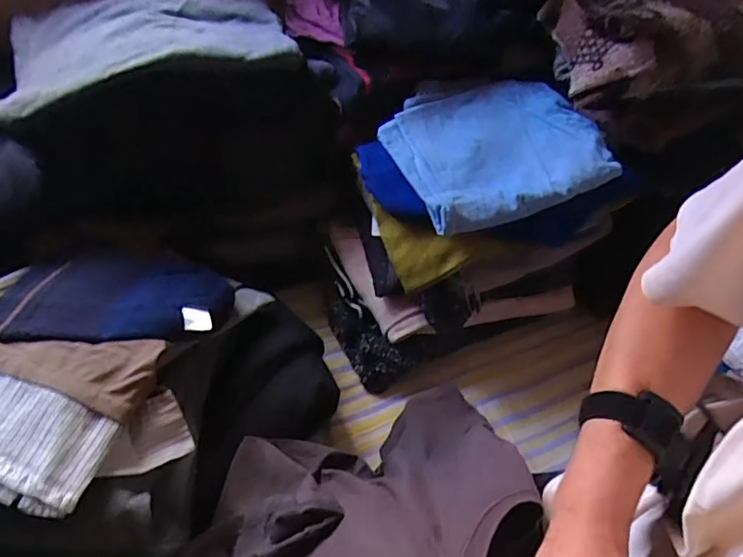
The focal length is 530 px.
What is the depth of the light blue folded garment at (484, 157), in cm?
76.0
